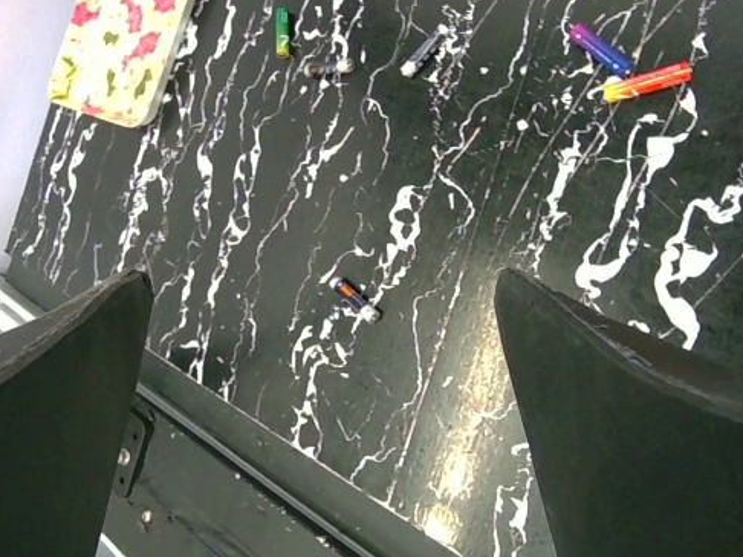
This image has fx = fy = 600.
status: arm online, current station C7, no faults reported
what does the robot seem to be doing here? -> picking up scattered batteries
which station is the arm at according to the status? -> station C7
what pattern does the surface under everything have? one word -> marble
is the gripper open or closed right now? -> the gripper is open.
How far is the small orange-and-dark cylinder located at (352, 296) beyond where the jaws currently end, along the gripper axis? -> 139 millimetres
